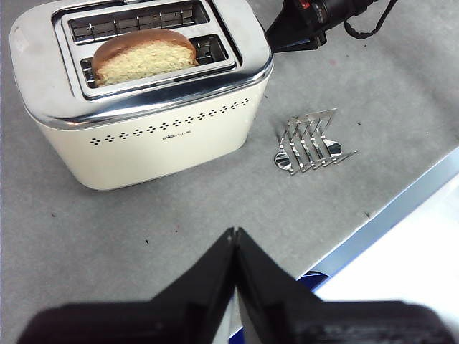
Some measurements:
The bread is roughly 4 cm across.
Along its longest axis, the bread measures 10 cm.
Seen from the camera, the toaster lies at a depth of 31 cm.
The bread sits 31 cm from the camera.
